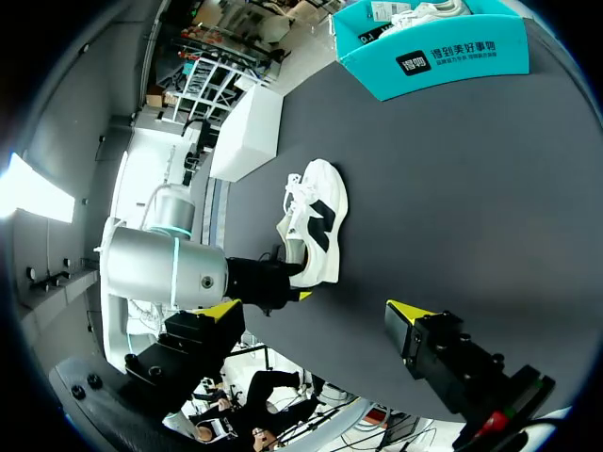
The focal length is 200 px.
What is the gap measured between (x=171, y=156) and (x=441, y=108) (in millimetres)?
4388

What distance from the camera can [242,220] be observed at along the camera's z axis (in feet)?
2.665

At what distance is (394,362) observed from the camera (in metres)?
0.305

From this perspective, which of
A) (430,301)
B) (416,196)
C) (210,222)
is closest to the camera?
(430,301)

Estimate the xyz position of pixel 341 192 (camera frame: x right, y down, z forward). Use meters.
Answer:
(0.057, -0.084, 0.416)

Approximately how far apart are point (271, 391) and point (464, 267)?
172.4 centimetres

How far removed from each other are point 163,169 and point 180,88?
6.118 feet

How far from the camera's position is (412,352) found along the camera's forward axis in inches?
2.64

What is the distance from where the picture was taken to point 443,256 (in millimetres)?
274

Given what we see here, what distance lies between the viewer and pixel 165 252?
198 mm

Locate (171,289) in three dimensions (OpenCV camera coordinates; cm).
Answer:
(-18.3, 7.4, 19.8)

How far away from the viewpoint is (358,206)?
40.5cm

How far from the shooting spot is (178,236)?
23.7 centimetres

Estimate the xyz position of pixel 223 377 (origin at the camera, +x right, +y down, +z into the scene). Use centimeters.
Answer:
(-218.9, 349.9, 343.3)

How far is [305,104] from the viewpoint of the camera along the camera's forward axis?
57.3 cm

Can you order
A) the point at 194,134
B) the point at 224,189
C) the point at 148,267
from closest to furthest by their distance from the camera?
1. the point at 148,267
2. the point at 224,189
3. the point at 194,134

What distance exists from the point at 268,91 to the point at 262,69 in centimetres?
298.8

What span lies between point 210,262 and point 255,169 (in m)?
0.619

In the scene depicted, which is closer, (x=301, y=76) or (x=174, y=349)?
(x=174, y=349)

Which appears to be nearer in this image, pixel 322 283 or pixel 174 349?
pixel 174 349

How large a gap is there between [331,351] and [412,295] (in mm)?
250

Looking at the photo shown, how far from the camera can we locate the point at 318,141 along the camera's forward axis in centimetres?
50.9

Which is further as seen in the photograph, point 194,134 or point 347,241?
point 194,134
